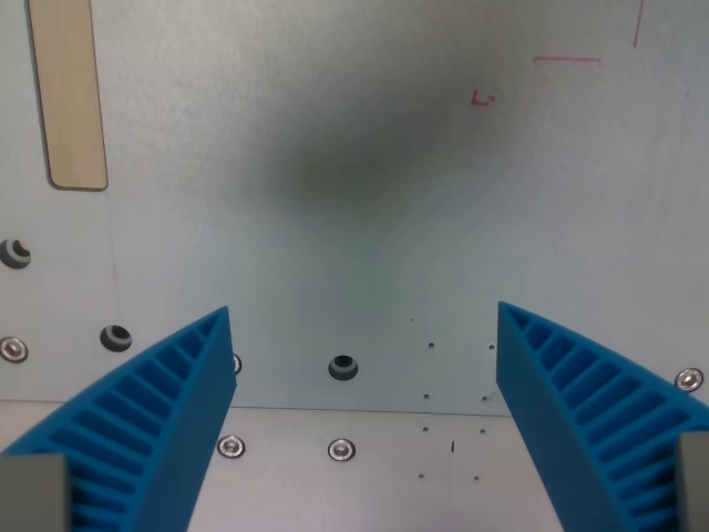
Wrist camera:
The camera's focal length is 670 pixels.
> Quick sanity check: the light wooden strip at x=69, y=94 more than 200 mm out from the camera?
Yep.
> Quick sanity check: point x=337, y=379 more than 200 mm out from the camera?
Yep.
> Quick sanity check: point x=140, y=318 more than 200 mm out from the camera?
Yep.
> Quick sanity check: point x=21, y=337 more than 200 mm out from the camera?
Yep.
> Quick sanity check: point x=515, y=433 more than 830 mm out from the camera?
Nope.
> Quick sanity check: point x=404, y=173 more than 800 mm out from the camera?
Nope.
